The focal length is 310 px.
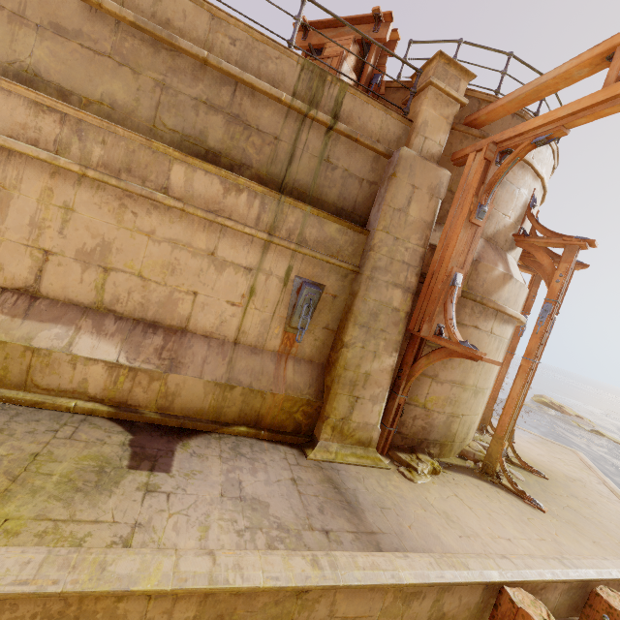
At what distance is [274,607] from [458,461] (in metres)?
5.16

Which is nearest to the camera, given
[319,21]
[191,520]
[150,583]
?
[150,583]

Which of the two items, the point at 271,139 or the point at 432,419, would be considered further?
the point at 432,419

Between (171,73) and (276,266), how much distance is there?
121 inches

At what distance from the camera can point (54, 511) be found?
2.71m

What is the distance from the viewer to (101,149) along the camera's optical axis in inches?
163

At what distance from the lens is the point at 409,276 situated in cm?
545

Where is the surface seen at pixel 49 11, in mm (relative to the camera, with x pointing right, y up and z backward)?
(-3289, 3779, -3920)

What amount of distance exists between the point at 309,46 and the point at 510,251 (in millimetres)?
6241

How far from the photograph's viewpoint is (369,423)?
5355 millimetres

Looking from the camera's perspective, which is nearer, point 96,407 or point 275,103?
point 96,407

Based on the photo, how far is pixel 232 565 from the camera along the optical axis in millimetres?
2705

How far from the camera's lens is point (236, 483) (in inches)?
149

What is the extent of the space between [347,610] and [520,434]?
10067 mm

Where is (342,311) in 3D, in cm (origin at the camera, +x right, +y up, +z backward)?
(58, -3, -557)

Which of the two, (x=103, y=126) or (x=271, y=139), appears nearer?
(x=103, y=126)

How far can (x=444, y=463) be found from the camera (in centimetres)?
620

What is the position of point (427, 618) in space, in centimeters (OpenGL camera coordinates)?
(129, -337, -339)

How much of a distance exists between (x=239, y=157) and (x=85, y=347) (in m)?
3.53

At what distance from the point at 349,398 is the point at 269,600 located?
2869 mm

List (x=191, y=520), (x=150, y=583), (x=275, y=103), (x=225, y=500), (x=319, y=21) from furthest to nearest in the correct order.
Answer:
(x=319, y=21) > (x=275, y=103) > (x=225, y=500) > (x=191, y=520) > (x=150, y=583)

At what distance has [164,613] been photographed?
2469 mm

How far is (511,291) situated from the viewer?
20.8 ft
